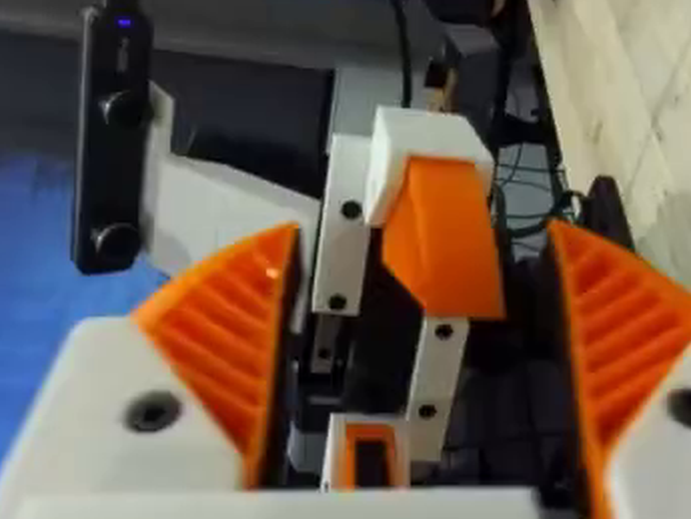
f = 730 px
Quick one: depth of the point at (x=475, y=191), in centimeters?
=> around 21.0 cm
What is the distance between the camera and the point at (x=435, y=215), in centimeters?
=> around 20.4 cm
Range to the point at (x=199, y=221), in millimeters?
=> around 339 mm
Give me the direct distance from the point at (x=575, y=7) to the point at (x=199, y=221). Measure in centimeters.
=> around 43.4 cm
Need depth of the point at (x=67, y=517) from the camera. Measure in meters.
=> around 0.105 m
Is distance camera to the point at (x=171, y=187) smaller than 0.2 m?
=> no
